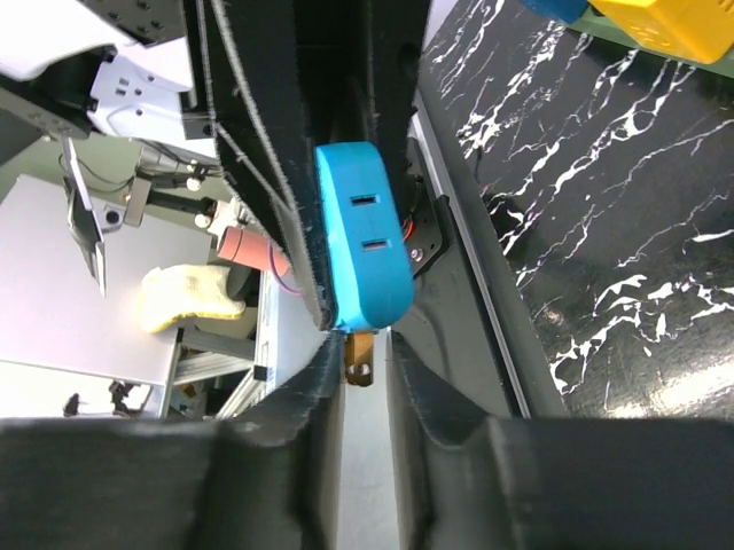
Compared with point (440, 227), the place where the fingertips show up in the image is lower.
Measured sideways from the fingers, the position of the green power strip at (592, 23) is 6.6 inches to the right.
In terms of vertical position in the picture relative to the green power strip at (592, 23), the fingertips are further down.
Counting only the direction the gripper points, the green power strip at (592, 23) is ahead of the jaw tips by 11.0 inches.
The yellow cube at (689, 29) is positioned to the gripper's right.
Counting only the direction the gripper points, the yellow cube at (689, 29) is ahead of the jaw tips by 6.2 inches.
